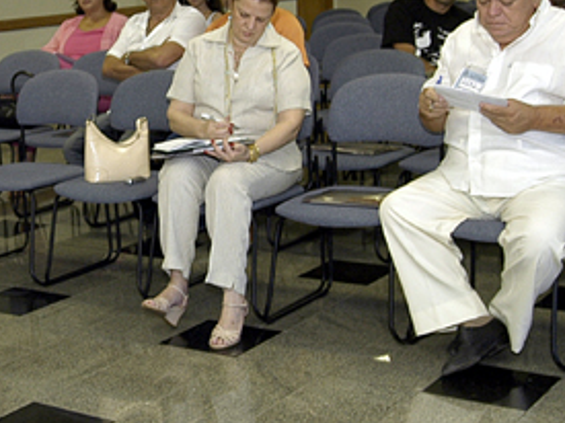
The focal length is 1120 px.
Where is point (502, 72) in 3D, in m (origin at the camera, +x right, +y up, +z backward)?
(0.75, 0.48, -3.95)

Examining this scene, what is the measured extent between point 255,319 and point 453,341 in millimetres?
835

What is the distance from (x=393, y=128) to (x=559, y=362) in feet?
4.31

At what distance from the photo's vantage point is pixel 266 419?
3.37 m

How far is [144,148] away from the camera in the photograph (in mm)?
4450

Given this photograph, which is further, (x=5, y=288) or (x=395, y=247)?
(x=5, y=288)

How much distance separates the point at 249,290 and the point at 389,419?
1.40 metres

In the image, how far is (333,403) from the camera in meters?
3.49

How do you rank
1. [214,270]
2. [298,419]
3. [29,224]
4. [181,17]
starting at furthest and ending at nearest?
1. [181,17]
2. [29,224]
3. [214,270]
4. [298,419]

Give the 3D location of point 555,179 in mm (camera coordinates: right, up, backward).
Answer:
(902, 108, -3856)

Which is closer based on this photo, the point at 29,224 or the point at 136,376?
the point at 136,376

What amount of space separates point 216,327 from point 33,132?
8.17 feet

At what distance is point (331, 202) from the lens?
13.7 ft

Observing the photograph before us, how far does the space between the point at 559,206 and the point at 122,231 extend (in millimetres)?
2801

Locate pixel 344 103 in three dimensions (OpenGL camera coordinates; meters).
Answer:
(0.25, 0.45, -4.72)

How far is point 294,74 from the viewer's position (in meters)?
4.41

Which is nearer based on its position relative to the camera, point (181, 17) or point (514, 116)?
point (514, 116)

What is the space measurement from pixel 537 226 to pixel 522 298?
233 mm

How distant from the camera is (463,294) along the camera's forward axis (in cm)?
383

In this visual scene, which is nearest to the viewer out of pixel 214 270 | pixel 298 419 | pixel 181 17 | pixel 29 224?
pixel 298 419

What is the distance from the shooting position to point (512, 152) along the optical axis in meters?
3.90

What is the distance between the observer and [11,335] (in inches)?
165

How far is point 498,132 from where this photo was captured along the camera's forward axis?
3.93 m
